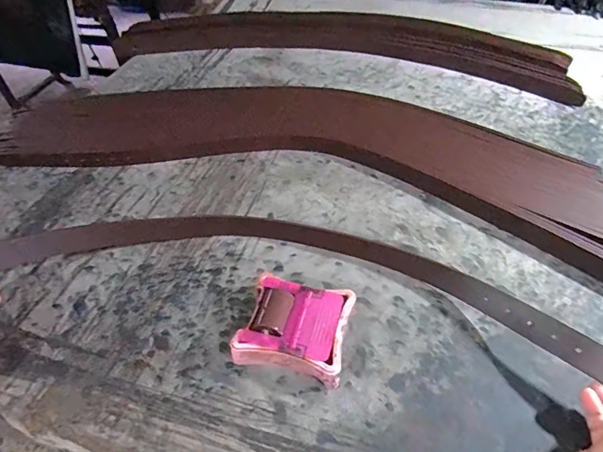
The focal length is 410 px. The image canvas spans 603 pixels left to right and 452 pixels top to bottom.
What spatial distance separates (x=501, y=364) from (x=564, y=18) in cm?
94.3

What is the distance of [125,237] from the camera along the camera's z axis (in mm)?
566

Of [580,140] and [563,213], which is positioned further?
[580,140]

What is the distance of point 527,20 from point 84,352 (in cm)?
114.2

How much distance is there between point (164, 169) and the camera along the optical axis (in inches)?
26.94

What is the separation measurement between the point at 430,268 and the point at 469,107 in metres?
0.413

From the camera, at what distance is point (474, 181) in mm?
626

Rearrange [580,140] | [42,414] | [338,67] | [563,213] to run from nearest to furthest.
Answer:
1. [42,414]
2. [563,213]
3. [580,140]
4. [338,67]

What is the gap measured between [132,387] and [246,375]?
0.119 m

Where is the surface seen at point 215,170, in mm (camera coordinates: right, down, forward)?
(-141, -92, 682)

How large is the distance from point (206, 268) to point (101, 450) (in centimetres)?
22.8

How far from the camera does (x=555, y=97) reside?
77.6 cm

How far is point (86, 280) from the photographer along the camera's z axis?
0.531 metres

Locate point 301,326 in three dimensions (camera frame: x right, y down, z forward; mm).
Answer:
(0, 108, 446)

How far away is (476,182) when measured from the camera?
0.624 meters

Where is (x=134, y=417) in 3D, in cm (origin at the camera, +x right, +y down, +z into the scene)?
(-16.6, 19.1, 41.3)

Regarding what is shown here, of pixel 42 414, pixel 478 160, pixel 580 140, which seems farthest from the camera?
pixel 580 140

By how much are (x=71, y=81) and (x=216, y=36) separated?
133.7cm

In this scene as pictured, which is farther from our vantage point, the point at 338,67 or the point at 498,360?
the point at 338,67

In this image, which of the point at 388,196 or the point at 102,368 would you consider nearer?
the point at 102,368

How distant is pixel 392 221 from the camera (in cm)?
59.5

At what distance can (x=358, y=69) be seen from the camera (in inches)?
34.79

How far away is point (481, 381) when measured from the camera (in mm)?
439
